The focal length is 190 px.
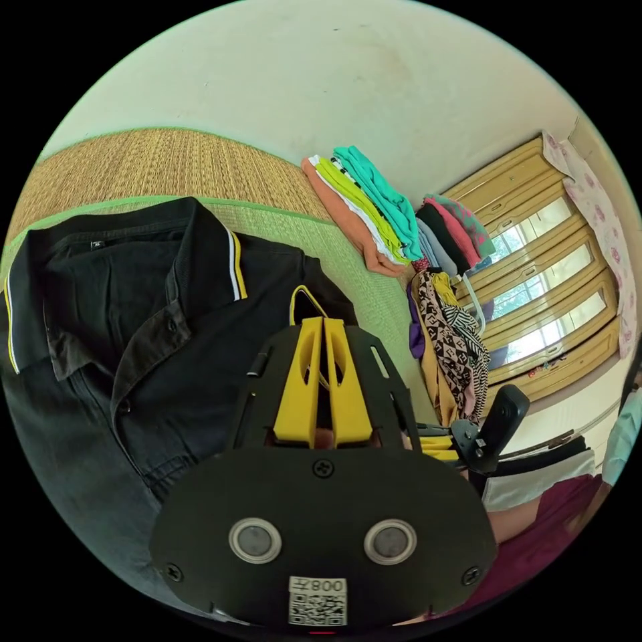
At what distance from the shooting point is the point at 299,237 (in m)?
0.31

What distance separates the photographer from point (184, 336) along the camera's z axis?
0.13 metres

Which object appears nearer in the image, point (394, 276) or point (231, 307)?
point (231, 307)

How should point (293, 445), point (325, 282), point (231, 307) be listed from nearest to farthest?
point (293, 445) < point (231, 307) < point (325, 282)

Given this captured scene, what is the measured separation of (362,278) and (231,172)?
340 millimetres

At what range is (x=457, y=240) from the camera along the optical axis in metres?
0.70

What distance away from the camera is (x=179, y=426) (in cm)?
10.0

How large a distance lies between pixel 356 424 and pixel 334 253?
0.35 meters

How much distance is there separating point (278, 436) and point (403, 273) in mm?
732

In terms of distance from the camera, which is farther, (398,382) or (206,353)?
(206,353)

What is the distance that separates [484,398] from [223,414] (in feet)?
2.47

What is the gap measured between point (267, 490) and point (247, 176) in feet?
1.38

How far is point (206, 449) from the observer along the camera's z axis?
0.11 metres

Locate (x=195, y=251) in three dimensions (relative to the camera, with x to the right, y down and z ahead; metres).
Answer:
(-0.126, -0.074, 0.152)

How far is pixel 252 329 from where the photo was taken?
18.2 centimetres

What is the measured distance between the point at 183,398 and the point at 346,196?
48.2 centimetres

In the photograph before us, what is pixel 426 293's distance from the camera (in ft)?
1.72

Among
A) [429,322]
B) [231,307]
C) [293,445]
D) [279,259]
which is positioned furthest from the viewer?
[429,322]

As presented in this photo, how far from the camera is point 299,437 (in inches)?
2.38

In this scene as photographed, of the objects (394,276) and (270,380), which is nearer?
(270,380)

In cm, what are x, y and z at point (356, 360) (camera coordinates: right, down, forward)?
(1.6, 1.7, 9.1)

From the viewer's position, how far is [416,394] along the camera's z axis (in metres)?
0.38

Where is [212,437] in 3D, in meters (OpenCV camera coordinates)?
(-0.086, 0.086, 0.116)
